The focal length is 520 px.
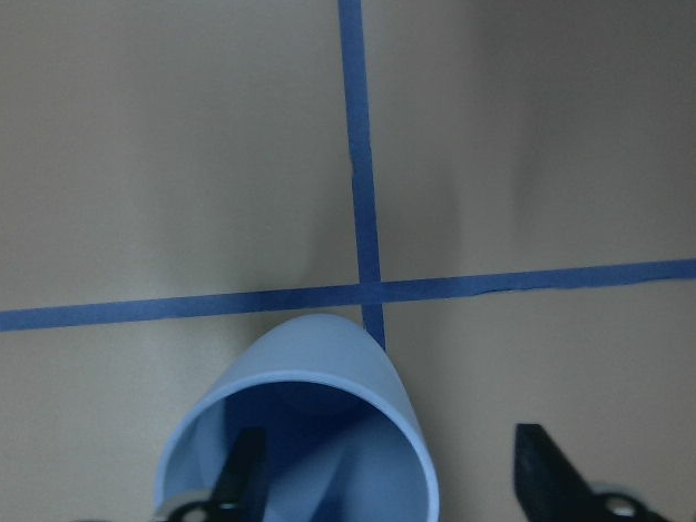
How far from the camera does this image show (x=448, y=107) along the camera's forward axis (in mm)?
227

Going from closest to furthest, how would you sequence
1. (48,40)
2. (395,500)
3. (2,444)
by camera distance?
1. (395,500)
2. (48,40)
3. (2,444)

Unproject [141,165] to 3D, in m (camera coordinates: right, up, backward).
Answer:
(-0.092, 0.043, -0.232)

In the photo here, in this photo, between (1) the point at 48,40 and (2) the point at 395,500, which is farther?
(1) the point at 48,40

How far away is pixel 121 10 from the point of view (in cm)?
22.1

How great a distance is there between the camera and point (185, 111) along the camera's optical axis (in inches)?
8.97

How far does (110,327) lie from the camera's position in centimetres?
24.4

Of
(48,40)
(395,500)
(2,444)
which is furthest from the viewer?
(2,444)

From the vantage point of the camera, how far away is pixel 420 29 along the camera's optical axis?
0.222 meters

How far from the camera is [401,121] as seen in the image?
0.228m

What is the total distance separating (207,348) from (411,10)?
17.7cm

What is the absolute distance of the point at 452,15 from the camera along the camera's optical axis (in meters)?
0.221

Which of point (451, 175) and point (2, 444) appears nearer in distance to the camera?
point (451, 175)

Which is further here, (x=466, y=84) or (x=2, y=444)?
(x=2, y=444)

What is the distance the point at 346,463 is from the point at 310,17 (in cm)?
18.8

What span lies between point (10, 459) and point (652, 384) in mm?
315

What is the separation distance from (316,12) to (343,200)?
0.081m

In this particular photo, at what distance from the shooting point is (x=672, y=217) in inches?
9.19

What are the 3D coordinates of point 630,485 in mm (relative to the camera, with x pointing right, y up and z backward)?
(140, -111, -254)

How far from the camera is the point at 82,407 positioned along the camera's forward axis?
9.86 inches

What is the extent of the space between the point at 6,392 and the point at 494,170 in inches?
10.02

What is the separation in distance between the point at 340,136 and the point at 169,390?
145 millimetres

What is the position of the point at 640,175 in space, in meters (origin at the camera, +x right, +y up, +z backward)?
(0.131, 0.038, -0.231)
